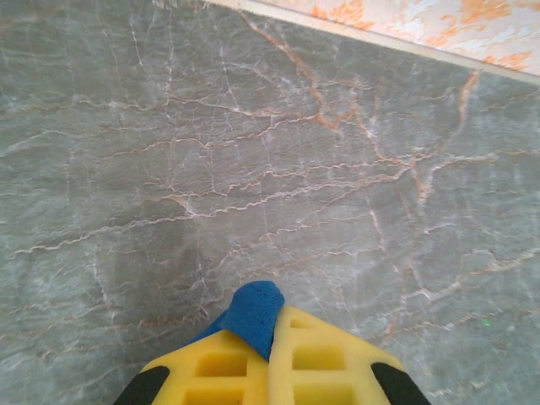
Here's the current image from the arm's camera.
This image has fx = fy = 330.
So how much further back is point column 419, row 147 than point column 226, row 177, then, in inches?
Point column 419, row 147 sits 1.6 in further back.
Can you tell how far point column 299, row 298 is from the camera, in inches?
6.5 in, roughly.
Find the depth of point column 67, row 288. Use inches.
Approximately 5.2 in.
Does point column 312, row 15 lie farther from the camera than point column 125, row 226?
Yes.
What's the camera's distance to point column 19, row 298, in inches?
Looks like 5.0 in.
